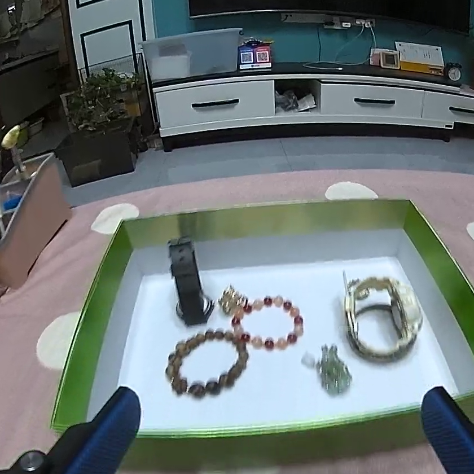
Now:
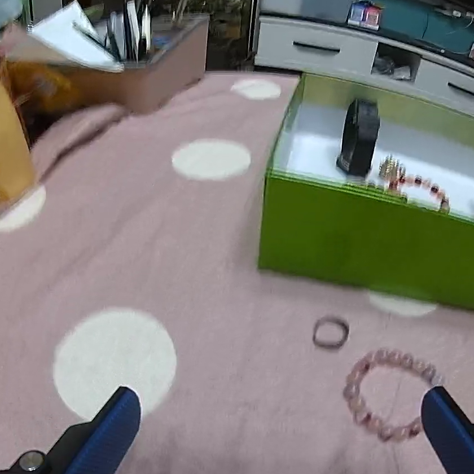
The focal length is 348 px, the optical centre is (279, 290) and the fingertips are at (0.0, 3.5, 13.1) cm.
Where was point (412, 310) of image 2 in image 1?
out of view
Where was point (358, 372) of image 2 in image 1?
out of view
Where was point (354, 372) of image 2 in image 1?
out of view
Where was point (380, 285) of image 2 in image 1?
[211, 465]
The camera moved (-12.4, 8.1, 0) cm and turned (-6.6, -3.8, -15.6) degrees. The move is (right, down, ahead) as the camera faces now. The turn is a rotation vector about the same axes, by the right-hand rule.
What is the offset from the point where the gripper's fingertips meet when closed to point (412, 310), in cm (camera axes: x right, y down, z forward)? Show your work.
In image 1: out of view, so can't triangulate
Depth by eye ≈ 21.7 cm
Right of the camera ≈ 8.8 cm
Down from the camera ≈ 1.4 cm
Offset = (right, down, depth) - fingertips = (8.8, 1.4, 21.7) - (0.0, 3.5, 13.1) = (8.8, -2.1, 8.6) cm
If I closed now, would that point be between the fingertips? no
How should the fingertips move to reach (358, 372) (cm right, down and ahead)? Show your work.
In image 1: out of view, so can't triangulate
Depth by eye ≈ 18.3 cm
Right of the camera ≈ 4.3 cm
Down from the camera ≈ 4.5 cm
Offset = (right, down, depth) - fingertips = (4.3, 4.5, 18.3) - (0.0, 3.5, 13.1) = (4.3, 1.0, 5.2) cm
If I closed now, would that point be between the fingertips? no
